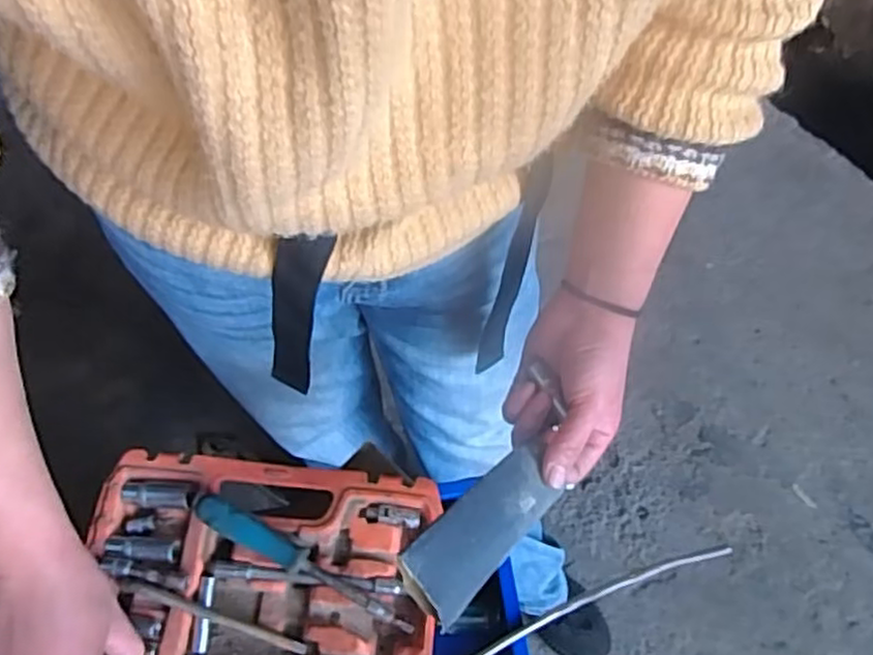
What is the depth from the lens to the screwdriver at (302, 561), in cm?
48.7
